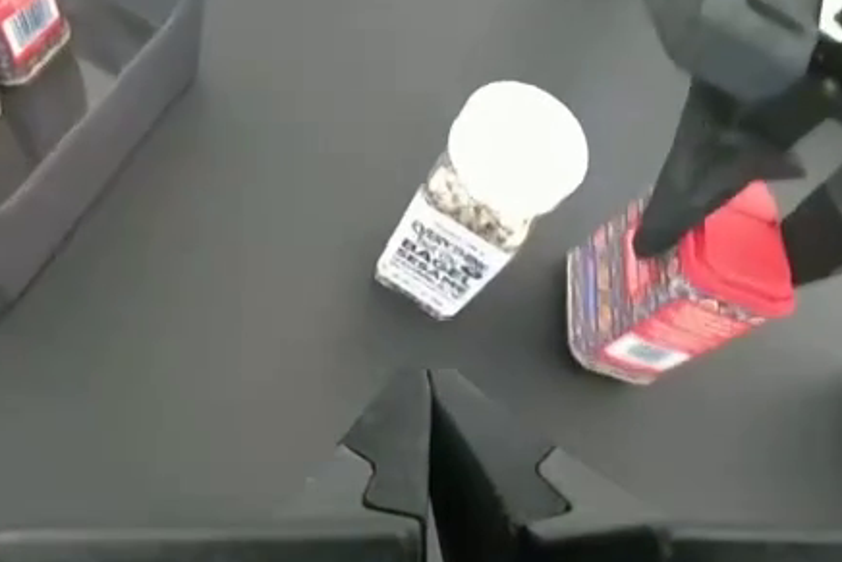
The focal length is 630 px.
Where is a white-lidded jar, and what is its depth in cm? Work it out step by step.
Location: (508, 170)
Endpoints: (434, 168), (527, 230)
Size in pixels = √((527 − 434)² + (230 − 168)²) = 112 px
True size ≈ 3.8 cm
Depth = focal length × true size ÷ size in pixels = 630 × 3.8 ÷ 112 = 21.4 cm
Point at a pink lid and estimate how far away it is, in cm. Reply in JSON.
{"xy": [736, 265], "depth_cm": 22.6}
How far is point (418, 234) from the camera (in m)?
0.243
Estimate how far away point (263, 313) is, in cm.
27.5
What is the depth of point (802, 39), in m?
0.160
